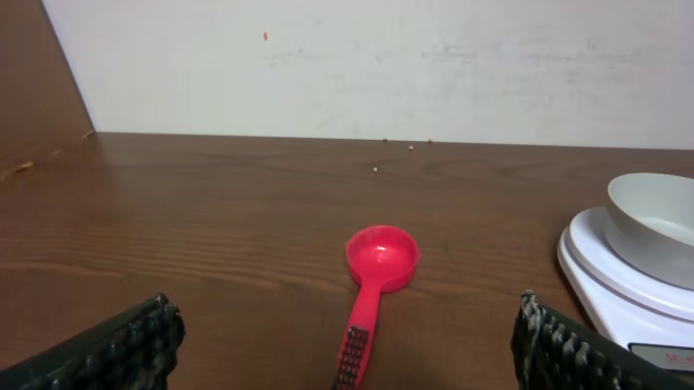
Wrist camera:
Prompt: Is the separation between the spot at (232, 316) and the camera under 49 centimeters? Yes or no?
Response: Yes.

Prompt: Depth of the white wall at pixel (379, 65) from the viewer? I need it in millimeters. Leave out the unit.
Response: 556

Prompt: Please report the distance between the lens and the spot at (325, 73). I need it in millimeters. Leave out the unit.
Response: 572

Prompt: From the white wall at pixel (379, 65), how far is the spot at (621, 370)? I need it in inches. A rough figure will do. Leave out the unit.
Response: 22

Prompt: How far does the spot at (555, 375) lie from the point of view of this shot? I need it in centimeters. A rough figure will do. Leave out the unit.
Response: 8

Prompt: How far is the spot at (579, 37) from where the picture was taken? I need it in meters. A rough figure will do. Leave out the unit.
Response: 0.51

